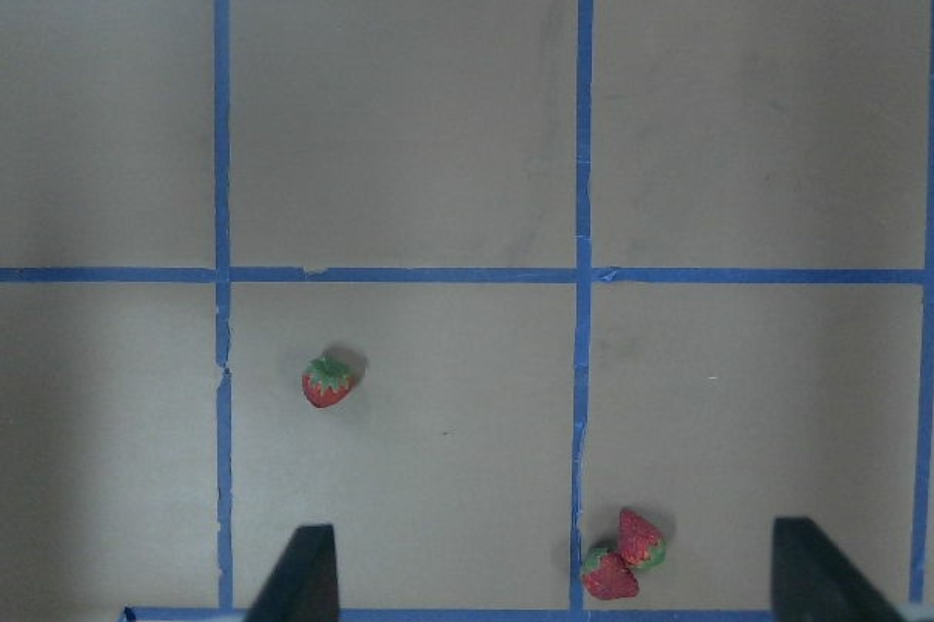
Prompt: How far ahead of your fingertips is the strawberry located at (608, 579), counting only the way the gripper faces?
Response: 0.294 metres

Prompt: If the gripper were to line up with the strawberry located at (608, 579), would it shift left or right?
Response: right

